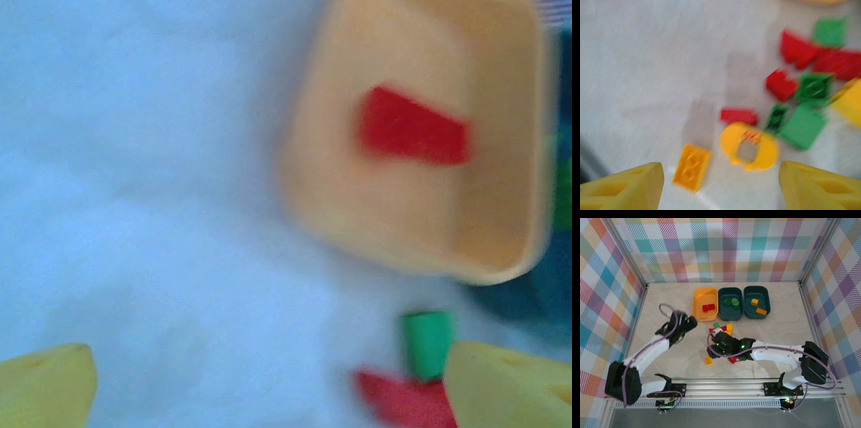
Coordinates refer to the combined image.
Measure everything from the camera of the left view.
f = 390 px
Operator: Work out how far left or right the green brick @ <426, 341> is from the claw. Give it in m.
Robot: Right by 0.102m.
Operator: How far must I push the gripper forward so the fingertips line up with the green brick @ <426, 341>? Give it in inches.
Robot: Approx. 4.6in.
